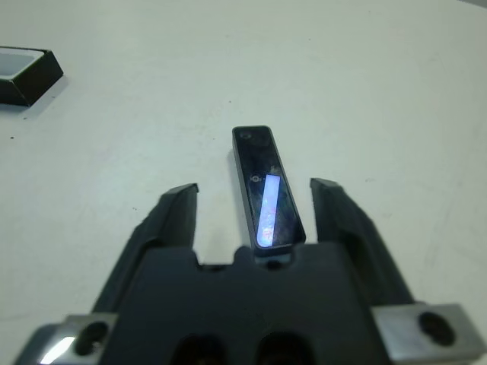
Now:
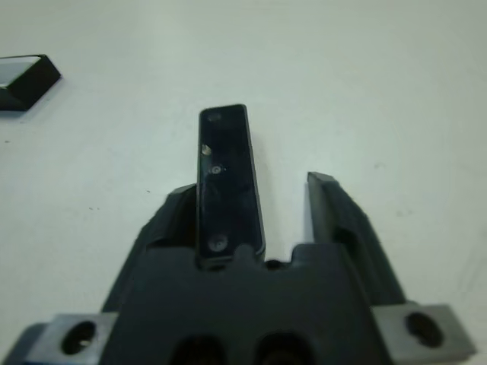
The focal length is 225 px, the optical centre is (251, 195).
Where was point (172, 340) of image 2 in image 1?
on the gripper
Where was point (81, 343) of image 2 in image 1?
on the gripper
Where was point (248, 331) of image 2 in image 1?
on the gripper
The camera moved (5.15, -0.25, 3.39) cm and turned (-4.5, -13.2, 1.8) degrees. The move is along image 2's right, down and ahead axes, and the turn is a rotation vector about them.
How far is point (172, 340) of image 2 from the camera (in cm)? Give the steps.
Same point in image 1: it moves with the camera, so can't triangulate
Estimated depth ≈ 4.5 cm
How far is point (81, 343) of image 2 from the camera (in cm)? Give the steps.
Same point in image 1: it moves with the camera, so can't triangulate
Estimated depth ≈ 5.3 cm
